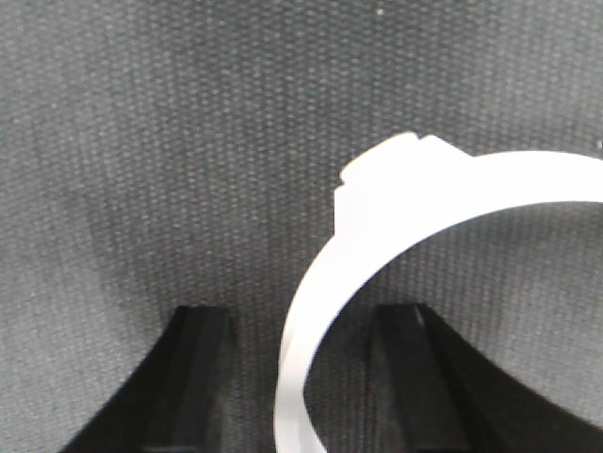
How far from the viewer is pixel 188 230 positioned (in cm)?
11.2

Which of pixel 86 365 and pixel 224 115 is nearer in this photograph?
pixel 224 115

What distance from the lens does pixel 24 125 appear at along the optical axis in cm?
10.4

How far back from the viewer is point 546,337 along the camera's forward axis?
4.77 inches

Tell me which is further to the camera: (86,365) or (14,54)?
(86,365)

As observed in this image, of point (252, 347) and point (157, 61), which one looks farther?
point (252, 347)

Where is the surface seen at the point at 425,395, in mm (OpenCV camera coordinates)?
(22, 32, 81)

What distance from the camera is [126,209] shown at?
110 mm

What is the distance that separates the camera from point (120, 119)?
0.340 feet

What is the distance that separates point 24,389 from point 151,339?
1.51 inches

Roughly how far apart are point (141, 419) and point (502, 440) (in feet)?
0.173

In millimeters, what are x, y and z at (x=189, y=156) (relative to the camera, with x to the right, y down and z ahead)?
(-25, -12, 106)

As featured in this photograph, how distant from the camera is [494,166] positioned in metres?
0.093

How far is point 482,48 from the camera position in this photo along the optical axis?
0.325 ft

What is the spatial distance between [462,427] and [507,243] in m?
0.053

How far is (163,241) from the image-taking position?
113 millimetres

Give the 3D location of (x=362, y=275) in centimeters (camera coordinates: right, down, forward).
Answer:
(1.2, 1.3, 9.2)

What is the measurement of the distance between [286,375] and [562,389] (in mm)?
78

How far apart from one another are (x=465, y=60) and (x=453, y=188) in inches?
1.19

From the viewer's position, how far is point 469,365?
8.4 centimetres

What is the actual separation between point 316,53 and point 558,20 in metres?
0.050
